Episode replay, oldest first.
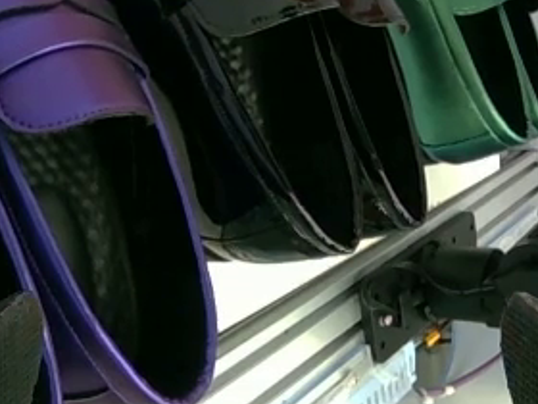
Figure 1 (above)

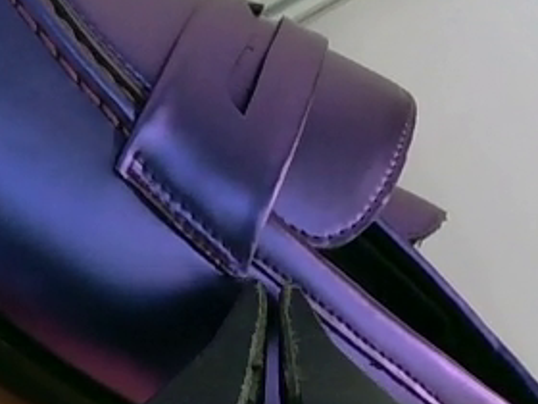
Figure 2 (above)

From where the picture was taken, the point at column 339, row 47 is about 614 millimeters away.
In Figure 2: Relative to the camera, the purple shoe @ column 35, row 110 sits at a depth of 131 millimeters.
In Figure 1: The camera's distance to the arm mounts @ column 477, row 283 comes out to 584 millimeters.
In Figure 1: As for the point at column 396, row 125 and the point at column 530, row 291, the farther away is the point at column 530, row 291.
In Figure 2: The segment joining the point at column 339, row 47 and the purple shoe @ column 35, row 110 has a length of 505 millimeters.
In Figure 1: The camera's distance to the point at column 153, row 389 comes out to 267 millimeters.
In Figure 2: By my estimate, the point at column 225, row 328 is 121 millimeters from the camera.
